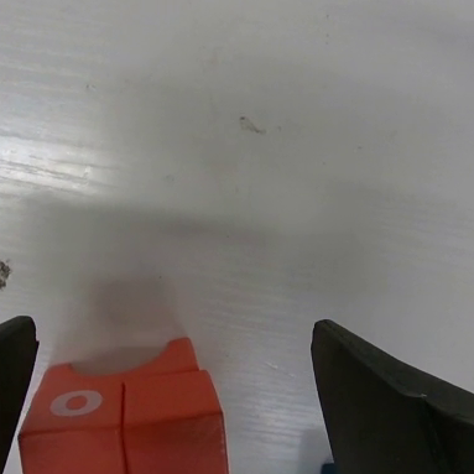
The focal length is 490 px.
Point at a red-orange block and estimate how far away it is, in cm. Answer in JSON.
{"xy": [175, 438], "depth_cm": 14.2}
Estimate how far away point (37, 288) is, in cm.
18.7
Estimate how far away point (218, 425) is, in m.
0.143
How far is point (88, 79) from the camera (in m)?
0.172
